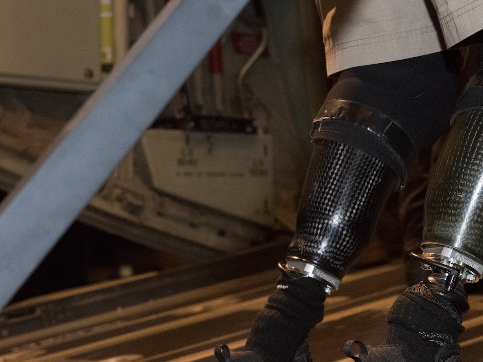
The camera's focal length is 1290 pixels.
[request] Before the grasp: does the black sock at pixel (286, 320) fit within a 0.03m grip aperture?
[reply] no
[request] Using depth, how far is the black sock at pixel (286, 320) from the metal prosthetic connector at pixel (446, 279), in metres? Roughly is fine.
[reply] 0.3m
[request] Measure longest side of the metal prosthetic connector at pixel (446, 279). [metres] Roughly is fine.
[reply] 0.1m
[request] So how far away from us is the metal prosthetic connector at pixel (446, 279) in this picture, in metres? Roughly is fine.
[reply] 1.7m
